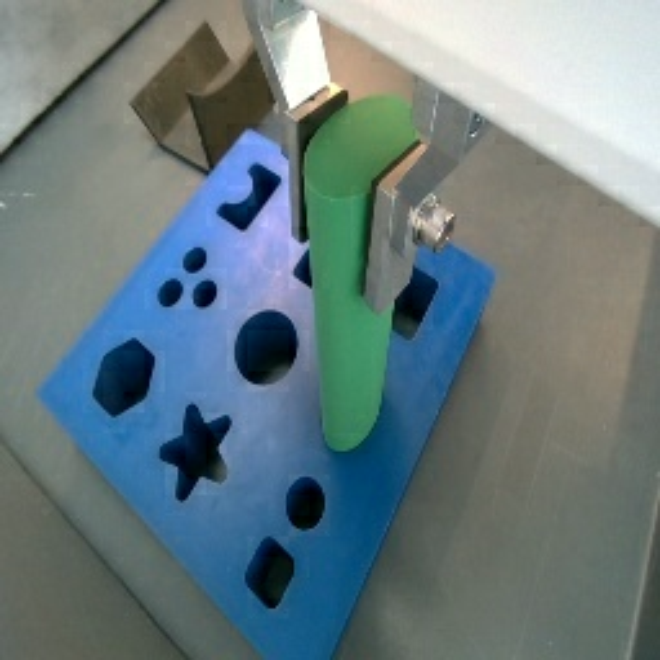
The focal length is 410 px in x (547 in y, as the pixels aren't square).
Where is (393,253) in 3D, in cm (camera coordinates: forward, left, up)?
(12.7, -2.2, 1.9)

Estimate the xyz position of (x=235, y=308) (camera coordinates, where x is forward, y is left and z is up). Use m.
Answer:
(0.285, 0.061, 0.013)

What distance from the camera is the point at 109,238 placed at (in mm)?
386

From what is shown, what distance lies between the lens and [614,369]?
0.976ft

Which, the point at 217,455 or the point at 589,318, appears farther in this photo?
the point at 589,318

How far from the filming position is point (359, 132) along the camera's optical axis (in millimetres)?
135

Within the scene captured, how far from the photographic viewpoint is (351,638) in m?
0.246

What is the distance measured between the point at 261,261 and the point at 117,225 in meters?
0.185

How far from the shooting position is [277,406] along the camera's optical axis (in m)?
0.254

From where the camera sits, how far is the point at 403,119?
13.6 cm

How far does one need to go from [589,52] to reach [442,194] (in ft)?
1.079

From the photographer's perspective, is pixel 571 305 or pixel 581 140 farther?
pixel 571 305

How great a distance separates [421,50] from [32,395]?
367 mm

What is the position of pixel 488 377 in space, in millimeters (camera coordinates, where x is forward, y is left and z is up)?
(303, -125, -25)

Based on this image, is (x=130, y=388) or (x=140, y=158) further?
(x=140, y=158)

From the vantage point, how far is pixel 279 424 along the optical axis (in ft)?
0.819

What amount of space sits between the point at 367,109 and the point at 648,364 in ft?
0.942

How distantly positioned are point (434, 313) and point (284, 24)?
18.5cm

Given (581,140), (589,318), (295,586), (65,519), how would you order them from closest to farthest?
(581,140) → (295,586) → (65,519) → (589,318)

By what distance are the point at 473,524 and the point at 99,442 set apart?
0.803 ft

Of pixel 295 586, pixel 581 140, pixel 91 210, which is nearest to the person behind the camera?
pixel 581 140

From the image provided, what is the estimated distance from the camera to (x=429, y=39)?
2.87 inches

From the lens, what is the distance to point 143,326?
0.285 m
